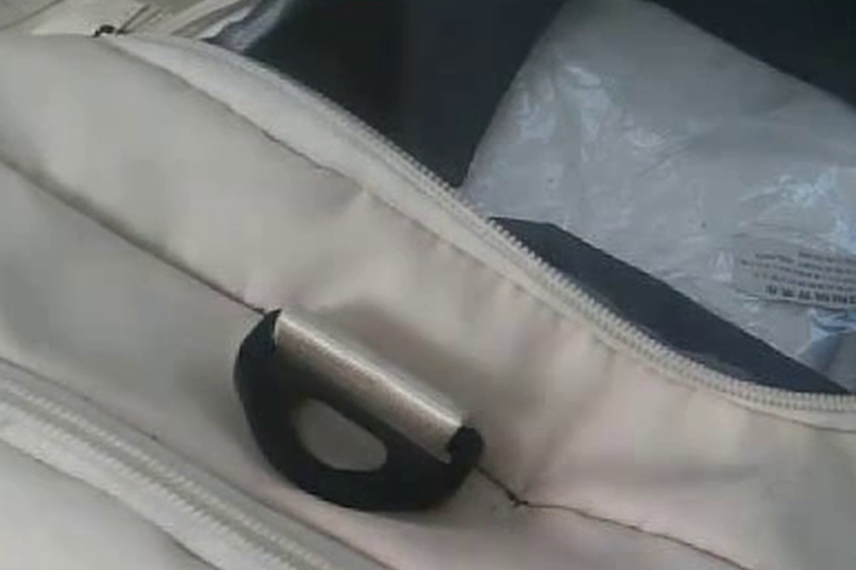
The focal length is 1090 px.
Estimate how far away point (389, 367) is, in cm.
19.4
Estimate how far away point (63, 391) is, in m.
0.181
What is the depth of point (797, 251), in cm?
40.5
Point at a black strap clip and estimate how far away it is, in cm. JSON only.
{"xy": [349, 411], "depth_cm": 19.8}
